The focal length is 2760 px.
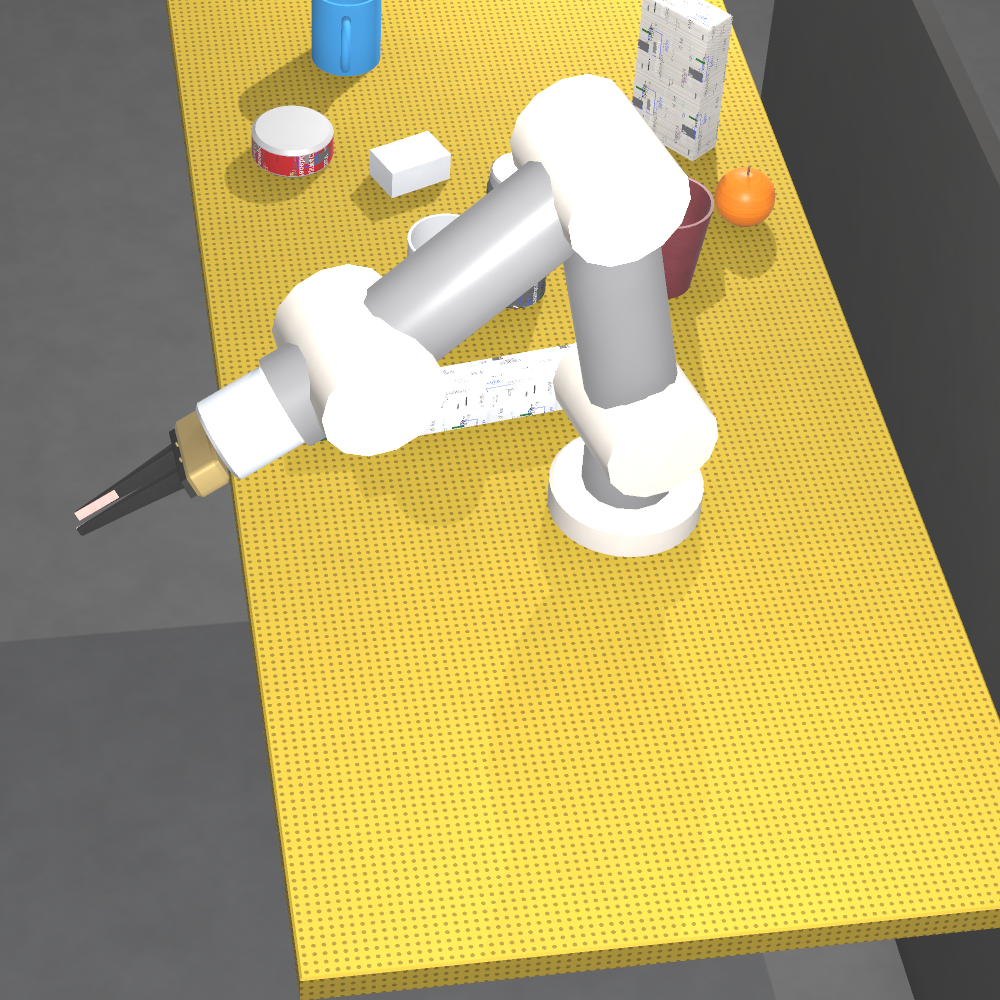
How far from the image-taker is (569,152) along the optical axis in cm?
218.7

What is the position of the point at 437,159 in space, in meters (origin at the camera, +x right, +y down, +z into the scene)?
(-0.064, -0.350, 2.840)

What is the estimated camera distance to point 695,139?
113.73 inches

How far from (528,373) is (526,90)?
0.508 meters

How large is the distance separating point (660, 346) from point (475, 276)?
0.717 feet

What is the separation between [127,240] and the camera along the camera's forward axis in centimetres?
388.5

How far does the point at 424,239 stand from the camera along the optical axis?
2683mm

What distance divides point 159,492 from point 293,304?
18.8 centimetres

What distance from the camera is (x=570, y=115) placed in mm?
2206

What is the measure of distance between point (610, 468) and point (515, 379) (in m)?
0.224

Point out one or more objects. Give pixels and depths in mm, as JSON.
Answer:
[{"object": "mug", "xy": [346, 35], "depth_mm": 2917}, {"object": "block", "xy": [410, 164], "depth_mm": 2830}]

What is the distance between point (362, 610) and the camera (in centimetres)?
242.0

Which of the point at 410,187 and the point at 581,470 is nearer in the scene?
the point at 581,470

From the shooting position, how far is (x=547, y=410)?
2614 millimetres

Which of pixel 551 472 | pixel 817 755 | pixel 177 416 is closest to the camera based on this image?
pixel 817 755

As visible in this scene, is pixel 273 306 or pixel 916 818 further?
pixel 273 306

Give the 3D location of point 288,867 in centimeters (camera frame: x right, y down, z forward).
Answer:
(-17.0, 29.5, 221.3)

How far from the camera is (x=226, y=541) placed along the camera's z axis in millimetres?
3469
